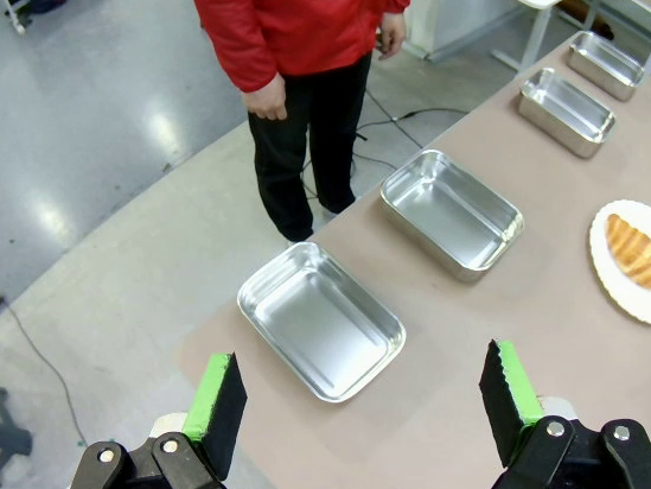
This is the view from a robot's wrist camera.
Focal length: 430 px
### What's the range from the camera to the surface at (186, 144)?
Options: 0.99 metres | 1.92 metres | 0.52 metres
1.92 metres

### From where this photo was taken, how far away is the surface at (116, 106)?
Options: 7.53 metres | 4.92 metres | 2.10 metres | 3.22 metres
2.10 metres

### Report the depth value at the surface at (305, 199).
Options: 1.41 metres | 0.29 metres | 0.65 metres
1.41 metres

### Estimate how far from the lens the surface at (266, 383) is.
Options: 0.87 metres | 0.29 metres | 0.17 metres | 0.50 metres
0.50 metres

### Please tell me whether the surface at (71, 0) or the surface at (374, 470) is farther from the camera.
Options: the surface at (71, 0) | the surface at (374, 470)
the surface at (71, 0)

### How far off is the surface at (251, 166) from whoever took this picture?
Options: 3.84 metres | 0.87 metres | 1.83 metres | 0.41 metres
1.83 metres

